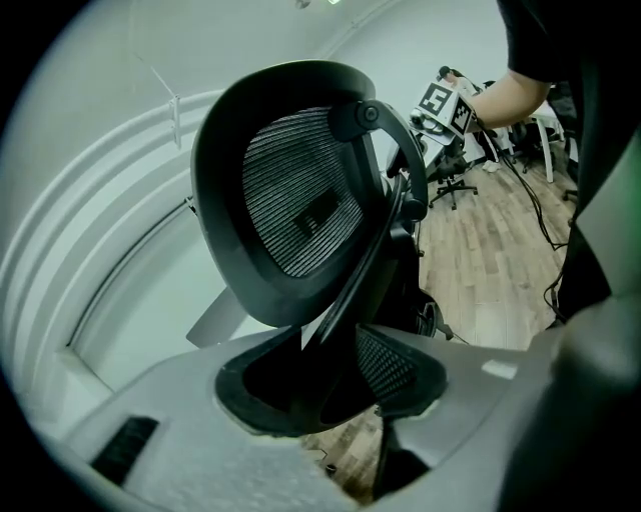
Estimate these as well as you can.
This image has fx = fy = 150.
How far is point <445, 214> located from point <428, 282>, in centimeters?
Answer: Around 102.1 cm.
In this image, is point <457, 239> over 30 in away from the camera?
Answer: yes
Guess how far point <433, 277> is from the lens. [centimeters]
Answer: About 111.5 cm.
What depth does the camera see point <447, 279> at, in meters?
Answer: I'd estimate 1.010 m.
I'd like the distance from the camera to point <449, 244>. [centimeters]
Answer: About 121.3 cm from the camera.
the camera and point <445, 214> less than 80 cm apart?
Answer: no
